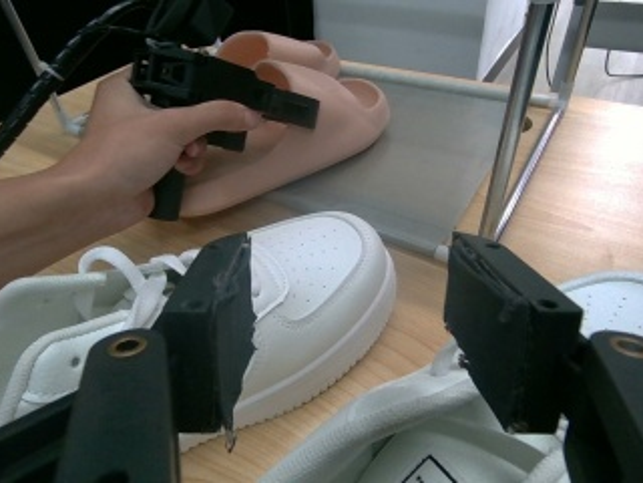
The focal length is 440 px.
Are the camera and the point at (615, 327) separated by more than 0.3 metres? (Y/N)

N.

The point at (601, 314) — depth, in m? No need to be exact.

0.19 metres.

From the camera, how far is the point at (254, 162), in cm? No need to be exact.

35 centimetres.

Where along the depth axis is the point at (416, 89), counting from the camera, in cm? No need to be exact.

50 centimetres.

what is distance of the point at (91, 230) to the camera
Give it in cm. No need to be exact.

27 centimetres.

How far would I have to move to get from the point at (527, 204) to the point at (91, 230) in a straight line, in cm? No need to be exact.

31 centimetres.

